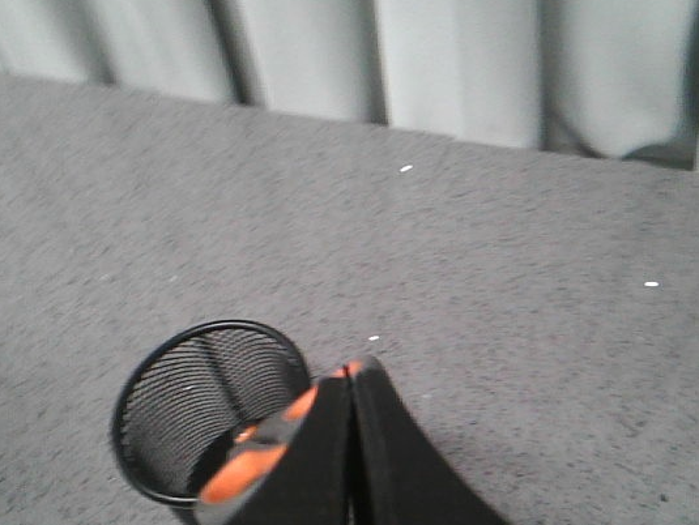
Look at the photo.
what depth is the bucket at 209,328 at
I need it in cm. It's about 30.7 cm away.
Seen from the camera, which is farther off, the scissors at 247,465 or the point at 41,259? The point at 41,259 is farther.
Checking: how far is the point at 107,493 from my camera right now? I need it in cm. I'd estimate 36.2 cm.
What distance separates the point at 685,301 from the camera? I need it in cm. 39.8 cm from the camera.
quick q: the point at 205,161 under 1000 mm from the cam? yes
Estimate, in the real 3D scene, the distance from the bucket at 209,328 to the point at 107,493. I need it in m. I get 0.130 m.
